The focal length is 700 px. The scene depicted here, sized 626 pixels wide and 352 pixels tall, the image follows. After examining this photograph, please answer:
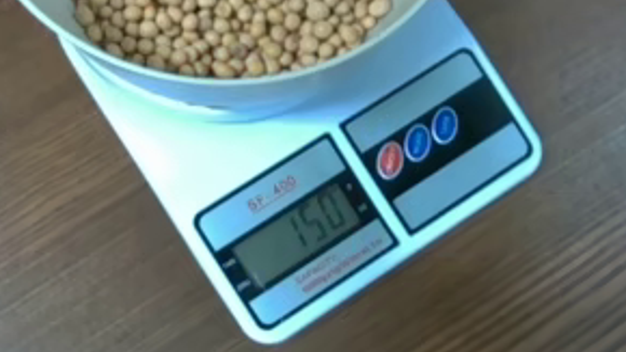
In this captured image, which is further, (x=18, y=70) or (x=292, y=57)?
(x=18, y=70)

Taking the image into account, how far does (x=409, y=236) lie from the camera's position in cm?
29.4

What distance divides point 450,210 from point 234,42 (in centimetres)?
11.3

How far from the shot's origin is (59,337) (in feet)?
0.942

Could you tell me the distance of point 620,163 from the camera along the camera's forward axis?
12.97 inches

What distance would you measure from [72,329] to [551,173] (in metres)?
0.223

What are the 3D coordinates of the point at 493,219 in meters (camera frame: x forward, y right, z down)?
(0.317, 0.080, 0.020)

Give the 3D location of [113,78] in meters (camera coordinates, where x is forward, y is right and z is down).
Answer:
(0.285, -0.081, -0.039)

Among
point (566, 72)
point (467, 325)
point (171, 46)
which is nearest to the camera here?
point (171, 46)

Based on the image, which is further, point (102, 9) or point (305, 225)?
point (305, 225)

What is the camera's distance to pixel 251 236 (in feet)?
0.935

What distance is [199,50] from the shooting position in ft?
0.868

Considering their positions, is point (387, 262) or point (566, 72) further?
point (566, 72)

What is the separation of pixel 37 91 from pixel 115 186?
0.057m

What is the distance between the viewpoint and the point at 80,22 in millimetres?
265

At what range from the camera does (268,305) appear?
28.0cm

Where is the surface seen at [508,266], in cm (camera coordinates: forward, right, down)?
(31.3, 8.6, 4.1)

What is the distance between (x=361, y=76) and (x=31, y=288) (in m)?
0.167

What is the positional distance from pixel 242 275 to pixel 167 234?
44 millimetres

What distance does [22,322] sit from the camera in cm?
28.7

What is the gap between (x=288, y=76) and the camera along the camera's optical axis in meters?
0.213

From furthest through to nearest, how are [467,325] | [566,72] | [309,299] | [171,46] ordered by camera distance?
[566,72] → [467,325] → [309,299] → [171,46]
